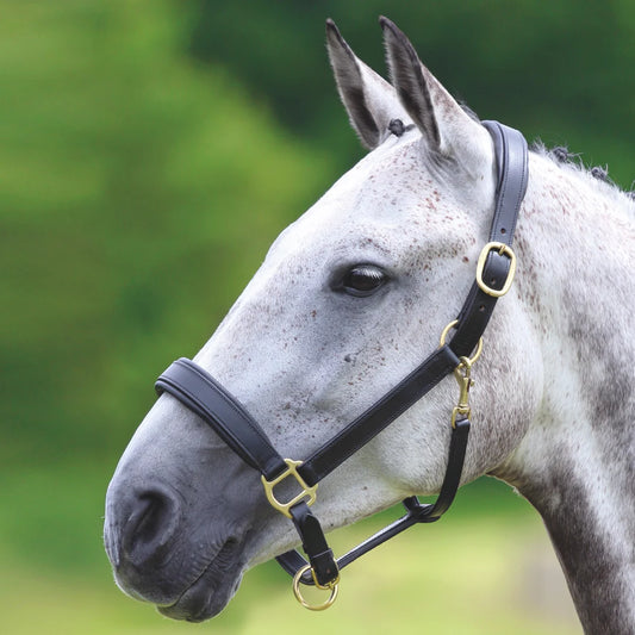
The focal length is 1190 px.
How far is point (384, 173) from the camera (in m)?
1.252
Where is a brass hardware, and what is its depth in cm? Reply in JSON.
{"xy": [464, 390], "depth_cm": 120.3}
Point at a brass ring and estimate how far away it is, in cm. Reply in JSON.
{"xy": [446, 335], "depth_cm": 120.8}
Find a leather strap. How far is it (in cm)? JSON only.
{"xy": [497, 234], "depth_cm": 122.5}
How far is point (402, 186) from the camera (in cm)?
123.6
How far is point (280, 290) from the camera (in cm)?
119.8
